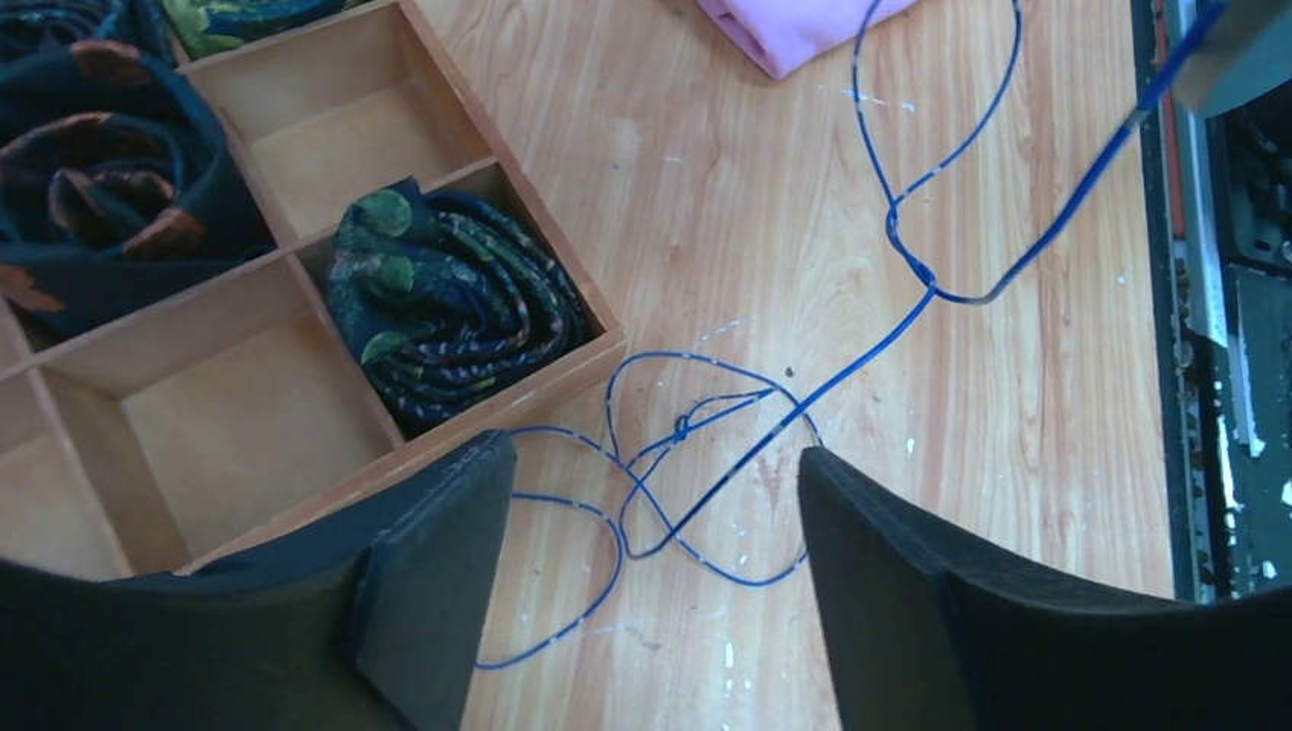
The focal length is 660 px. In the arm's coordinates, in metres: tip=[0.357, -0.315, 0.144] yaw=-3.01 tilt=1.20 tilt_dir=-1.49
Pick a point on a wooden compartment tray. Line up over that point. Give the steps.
Wooden compartment tray: pixel (200, 430)
Going straight down, the gripper lands at: (615, 516)
Error right in the picture ≈ -0.162 m
Error up in the picture ≈ 0.024 m
Picture right, in the arm's axes = (cos(yaw), sin(yaw)) = (cos(-3.01), sin(-3.01)) = (-0.991, -0.131)
Picture up, in the arm's axes = (-sin(yaw), cos(yaw)) = (0.131, -0.991)
Move = error right × picture right + error up × picture up = -0.162 × (-0.991, -0.131) + 0.024 × (0.131, -0.991) = (0.164, -0.003) m
Goal = tip + move = (0.357, -0.315) + (0.164, -0.003) = (0.521, -0.318) m
Distance to move = √(0.164² + (-0.003)²) = 0.164 m
Lined up to begin with (within 0.02 m)? 0.164 ≥ 0.02, so no
